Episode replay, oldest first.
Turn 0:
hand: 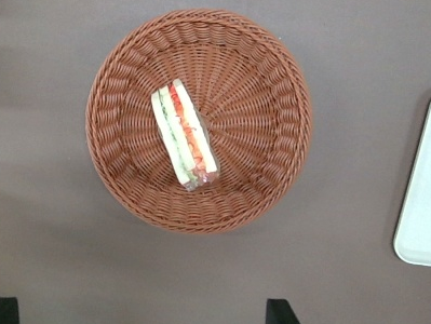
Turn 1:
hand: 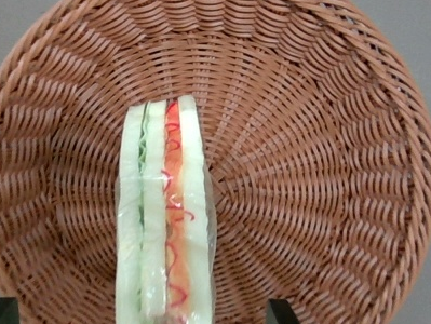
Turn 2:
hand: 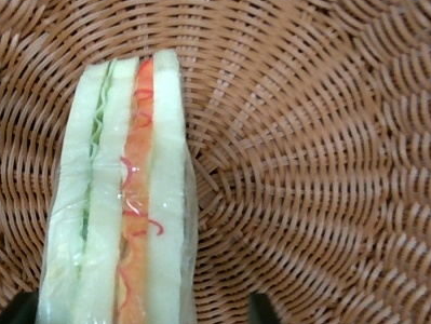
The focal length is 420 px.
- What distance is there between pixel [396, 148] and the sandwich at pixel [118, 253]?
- 5.9 in
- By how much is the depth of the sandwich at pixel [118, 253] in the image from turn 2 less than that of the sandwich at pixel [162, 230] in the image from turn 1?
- 3.1 in
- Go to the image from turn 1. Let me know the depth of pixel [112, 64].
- 11.4 in
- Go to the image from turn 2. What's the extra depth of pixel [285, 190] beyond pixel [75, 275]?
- 3.6 in
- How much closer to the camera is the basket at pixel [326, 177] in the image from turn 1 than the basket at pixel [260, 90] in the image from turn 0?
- 11.0 in
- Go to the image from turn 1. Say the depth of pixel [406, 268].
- 10.6 in
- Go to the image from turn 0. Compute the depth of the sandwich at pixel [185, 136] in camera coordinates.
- 20.1 in
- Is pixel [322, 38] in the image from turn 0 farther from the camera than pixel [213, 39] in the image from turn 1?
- Yes
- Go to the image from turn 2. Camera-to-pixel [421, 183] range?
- 8.3 in
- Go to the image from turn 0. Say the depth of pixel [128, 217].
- 24.6 in
